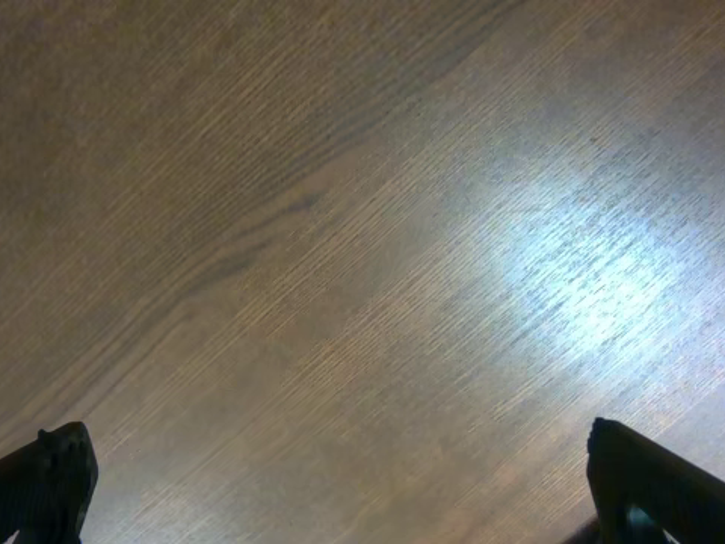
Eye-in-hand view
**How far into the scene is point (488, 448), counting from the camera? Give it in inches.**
13.3 inches.

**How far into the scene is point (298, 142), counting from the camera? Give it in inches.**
10.3 inches.

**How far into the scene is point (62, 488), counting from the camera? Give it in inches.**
3.2 inches.

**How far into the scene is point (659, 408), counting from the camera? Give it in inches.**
13.9 inches.

